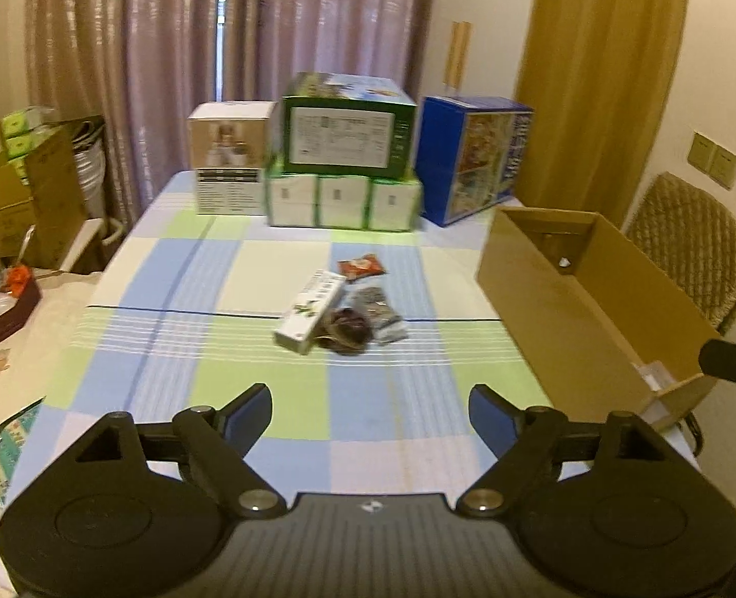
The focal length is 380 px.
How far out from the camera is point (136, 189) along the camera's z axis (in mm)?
1482

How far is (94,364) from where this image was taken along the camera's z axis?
1.213ft

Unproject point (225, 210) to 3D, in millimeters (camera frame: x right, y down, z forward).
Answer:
(-252, -156, 637)

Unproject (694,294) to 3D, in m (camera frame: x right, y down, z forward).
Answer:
(0.779, -0.010, 0.670)

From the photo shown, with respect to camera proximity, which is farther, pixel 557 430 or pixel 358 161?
pixel 358 161

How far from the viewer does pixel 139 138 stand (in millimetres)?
1342

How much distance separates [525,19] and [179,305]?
874 mm

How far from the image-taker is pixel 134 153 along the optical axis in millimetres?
1377

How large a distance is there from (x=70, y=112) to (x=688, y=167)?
7.681ft

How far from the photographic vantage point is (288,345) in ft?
1.415

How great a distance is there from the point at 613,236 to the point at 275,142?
22.63 inches

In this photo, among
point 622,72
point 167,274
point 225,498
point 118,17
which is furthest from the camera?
point 118,17

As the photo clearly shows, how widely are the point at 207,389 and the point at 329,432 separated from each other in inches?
5.47

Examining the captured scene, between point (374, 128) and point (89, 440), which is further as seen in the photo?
point (374, 128)

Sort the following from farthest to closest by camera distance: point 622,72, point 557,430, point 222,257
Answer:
point 622,72 > point 222,257 > point 557,430

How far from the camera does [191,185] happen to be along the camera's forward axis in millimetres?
725

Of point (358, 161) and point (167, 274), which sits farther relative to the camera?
point (358, 161)

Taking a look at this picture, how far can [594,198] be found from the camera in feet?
3.062

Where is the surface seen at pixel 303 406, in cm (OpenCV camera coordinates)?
(-6.6, 11.0, 38.0)

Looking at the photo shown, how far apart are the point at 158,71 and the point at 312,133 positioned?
1.219m

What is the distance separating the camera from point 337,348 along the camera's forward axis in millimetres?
444

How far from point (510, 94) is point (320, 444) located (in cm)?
81.8

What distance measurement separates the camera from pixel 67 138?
956 millimetres
